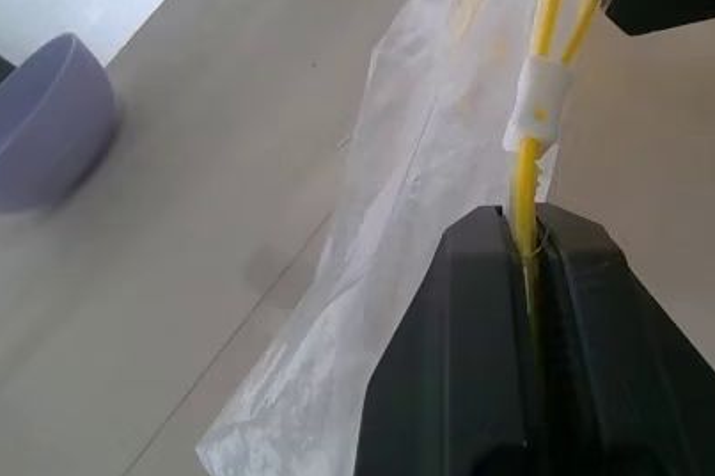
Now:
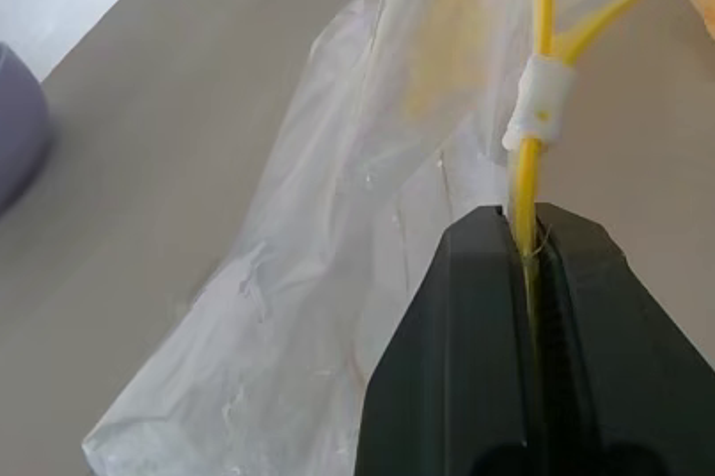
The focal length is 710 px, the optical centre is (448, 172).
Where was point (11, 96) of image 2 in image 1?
[80, 84]
